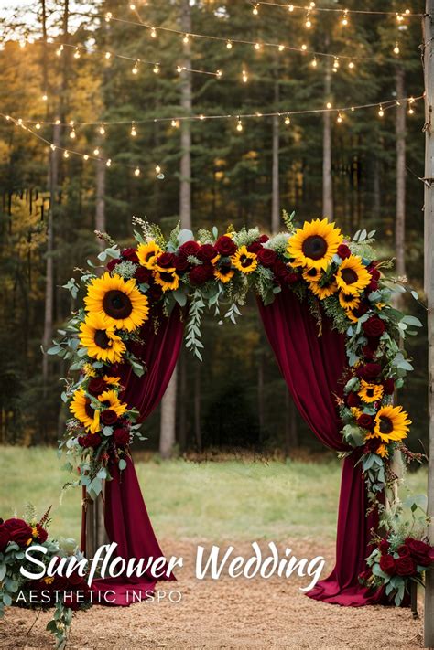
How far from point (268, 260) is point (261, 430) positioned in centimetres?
808

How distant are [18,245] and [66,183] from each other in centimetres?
142

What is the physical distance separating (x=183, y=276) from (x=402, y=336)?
5.29ft

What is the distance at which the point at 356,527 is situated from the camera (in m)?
5.51

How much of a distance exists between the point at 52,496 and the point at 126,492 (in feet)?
18.0

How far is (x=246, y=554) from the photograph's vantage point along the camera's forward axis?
7.83 m

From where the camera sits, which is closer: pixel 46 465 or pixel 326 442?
pixel 326 442

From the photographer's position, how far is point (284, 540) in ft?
26.8

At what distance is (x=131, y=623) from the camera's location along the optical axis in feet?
16.5

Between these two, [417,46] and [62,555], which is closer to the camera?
[62,555]

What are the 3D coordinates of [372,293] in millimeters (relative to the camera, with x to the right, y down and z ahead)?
(1084, -217, 5336)

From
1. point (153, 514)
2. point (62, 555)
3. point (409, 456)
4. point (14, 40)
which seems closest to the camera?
point (62, 555)

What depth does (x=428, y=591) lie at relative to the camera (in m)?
4.37

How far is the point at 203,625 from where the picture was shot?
5109mm

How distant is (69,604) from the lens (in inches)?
163

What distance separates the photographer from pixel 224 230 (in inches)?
538

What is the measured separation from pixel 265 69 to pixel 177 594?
10.0m

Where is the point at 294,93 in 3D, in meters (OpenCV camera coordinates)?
(1.36, -4.07, 13.42)

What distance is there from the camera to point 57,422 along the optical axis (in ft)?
43.2

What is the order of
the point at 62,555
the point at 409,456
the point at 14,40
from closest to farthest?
the point at 62,555 < the point at 409,456 < the point at 14,40

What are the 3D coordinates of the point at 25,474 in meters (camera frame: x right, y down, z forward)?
(-2.83, 2.20, 11.28)

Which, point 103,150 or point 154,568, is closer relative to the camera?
point 154,568

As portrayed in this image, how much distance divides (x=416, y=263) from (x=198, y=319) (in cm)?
841
